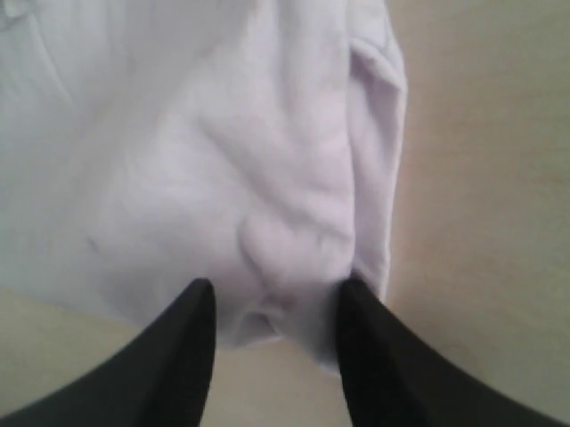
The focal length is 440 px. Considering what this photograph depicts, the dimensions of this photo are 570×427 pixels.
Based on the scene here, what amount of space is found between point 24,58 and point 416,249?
156mm

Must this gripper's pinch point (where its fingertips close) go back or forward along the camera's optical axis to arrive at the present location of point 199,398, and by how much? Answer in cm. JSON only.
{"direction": "back", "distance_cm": 2.2}

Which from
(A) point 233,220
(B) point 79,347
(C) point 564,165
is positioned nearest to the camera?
(C) point 564,165

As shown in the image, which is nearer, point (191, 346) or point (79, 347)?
point (191, 346)

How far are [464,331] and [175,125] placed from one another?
96 millimetres

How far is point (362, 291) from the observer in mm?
109

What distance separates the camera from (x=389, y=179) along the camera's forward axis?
0.11 meters

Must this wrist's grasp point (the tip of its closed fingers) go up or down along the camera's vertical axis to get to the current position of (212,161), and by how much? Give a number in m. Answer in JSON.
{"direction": "up", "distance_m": 0.042}

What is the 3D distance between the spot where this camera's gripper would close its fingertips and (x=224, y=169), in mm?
44

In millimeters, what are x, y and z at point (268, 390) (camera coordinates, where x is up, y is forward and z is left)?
(-68, 155, 5)

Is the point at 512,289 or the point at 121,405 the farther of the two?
the point at 512,289

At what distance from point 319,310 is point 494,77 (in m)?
0.07

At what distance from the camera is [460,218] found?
0.334 ft

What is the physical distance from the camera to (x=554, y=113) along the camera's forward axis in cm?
8.7

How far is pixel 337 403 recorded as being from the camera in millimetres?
139

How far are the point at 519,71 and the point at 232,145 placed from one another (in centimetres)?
7.2

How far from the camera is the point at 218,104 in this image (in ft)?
0.40

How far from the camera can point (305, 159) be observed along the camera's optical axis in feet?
0.37

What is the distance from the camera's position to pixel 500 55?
8.9 cm

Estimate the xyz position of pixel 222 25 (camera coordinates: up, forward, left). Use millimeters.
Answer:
(46, 118, 17)

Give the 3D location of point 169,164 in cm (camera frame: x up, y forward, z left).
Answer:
(1.0, 13.5, 3.5)

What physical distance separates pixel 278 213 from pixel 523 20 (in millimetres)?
72

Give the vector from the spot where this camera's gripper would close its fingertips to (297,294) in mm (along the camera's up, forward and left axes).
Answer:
(4, 4, -4)

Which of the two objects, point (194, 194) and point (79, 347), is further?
point (79, 347)

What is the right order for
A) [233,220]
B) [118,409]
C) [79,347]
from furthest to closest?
[79,347]
[233,220]
[118,409]

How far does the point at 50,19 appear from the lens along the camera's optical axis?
0.15 meters

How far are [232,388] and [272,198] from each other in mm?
85
